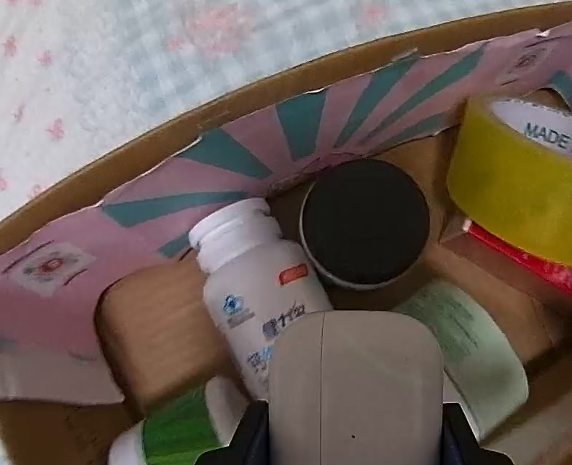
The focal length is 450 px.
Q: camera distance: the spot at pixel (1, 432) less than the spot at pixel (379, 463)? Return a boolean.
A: False
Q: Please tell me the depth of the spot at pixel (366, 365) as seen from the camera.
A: Approx. 9.6 centimeters.
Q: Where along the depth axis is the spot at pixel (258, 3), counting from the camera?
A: Approx. 23.7 centimeters.
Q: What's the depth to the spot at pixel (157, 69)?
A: Approx. 23.4 centimeters.
